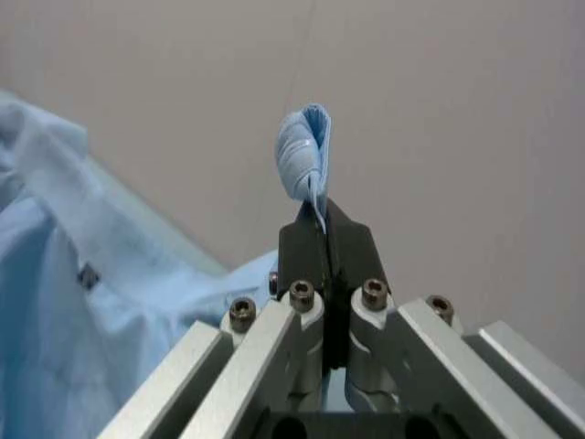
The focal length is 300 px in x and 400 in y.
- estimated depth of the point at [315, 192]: 5.1 inches.
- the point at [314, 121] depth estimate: 5.8 inches.
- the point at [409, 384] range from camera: 3.0 inches.
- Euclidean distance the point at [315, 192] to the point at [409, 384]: 2.7 inches.
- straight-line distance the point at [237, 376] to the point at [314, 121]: 4.2 inches.
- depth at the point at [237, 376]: 2.5 inches.
